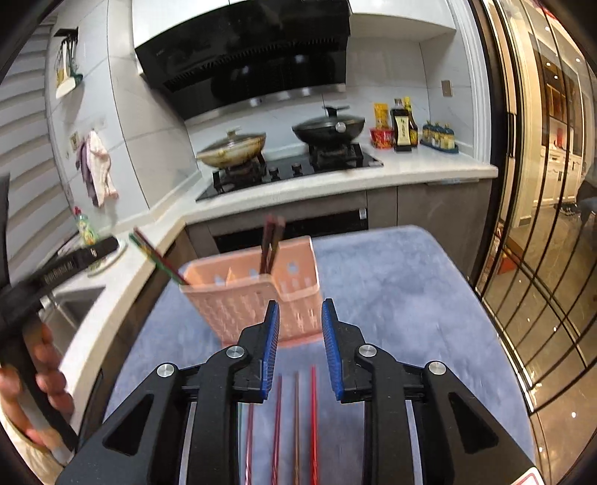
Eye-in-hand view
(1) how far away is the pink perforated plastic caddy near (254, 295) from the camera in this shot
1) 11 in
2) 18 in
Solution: 1
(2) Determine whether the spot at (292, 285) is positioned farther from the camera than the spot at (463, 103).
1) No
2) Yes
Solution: 1
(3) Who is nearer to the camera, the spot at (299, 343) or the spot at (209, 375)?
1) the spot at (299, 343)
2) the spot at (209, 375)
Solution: 2
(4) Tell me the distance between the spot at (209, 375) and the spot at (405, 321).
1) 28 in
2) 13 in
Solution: 2
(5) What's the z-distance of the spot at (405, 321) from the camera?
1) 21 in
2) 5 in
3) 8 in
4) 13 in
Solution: 4
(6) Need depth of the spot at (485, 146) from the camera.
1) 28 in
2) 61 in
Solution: 1
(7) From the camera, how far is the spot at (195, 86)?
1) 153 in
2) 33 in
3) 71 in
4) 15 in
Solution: 2
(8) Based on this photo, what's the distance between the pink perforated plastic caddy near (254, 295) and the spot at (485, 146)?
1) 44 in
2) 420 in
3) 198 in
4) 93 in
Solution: 1
